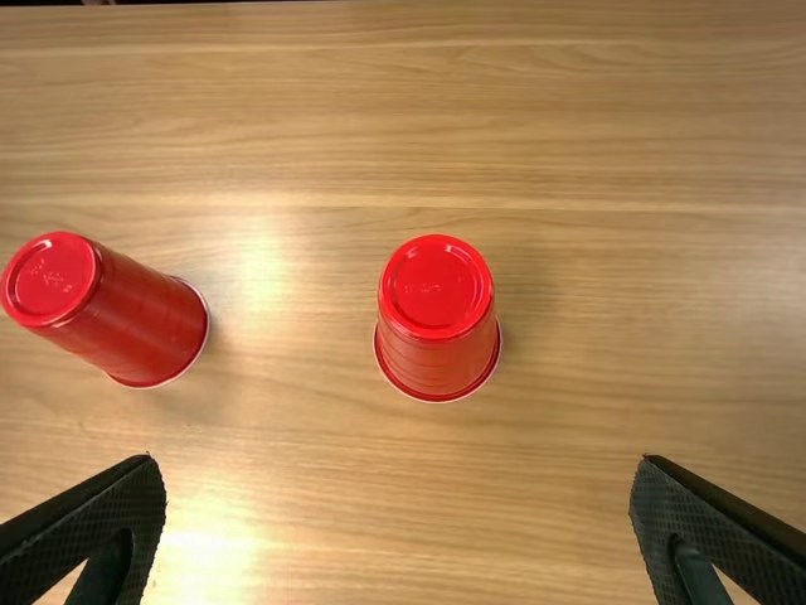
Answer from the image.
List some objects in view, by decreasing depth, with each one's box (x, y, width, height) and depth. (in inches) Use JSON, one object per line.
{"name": "red plastic cup", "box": [0, 232, 209, 156], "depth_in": 13.1}
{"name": "red plastic cup", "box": [374, 234, 127, 168], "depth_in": 10.2}

